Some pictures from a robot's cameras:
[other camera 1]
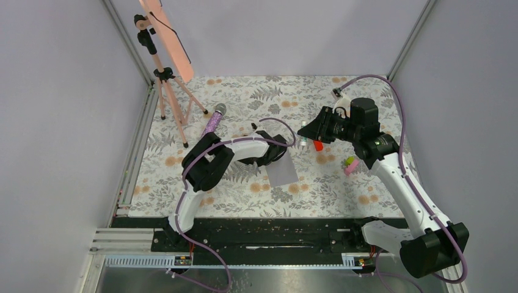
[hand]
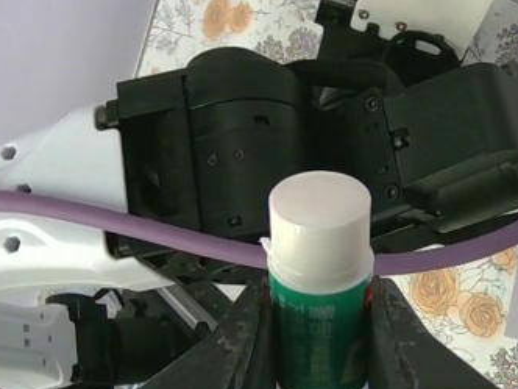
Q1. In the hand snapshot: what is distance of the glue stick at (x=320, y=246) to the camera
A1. approx. 113 millimetres

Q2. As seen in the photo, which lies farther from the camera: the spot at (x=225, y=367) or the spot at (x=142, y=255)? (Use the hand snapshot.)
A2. the spot at (x=142, y=255)

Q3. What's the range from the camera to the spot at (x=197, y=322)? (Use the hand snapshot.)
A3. approx. 628 millimetres

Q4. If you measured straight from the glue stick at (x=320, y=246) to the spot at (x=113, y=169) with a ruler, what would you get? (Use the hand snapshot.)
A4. approx. 141 millimetres

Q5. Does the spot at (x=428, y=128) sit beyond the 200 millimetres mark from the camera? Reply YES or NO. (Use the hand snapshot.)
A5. YES

